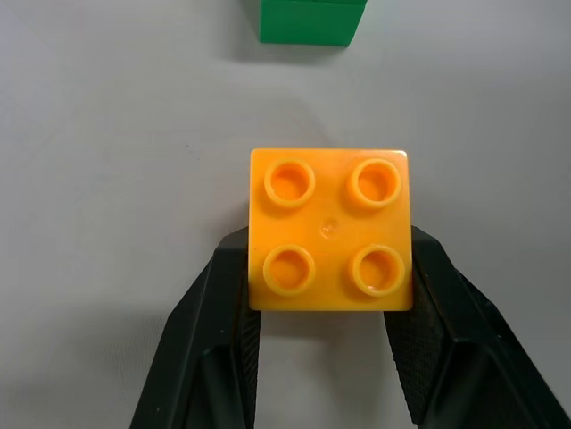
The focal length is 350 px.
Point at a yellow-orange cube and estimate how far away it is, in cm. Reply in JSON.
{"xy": [330, 245], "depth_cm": 7.3}
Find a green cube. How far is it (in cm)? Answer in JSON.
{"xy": [288, 21], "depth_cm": 10.5}
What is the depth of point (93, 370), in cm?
9.2
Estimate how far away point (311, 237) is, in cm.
7.3
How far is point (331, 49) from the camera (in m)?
0.116
